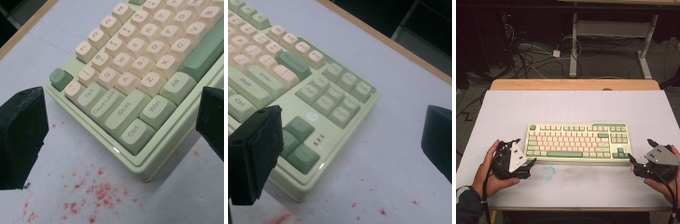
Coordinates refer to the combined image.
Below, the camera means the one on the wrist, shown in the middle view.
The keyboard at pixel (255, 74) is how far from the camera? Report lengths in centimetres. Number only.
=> 18.8
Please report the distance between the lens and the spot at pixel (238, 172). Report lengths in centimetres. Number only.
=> 6.6
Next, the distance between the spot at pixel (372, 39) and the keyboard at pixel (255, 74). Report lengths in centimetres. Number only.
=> 29.0
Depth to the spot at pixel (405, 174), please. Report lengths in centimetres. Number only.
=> 21.7
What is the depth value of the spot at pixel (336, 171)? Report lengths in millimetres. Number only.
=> 188
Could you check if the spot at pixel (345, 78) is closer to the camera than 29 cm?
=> yes
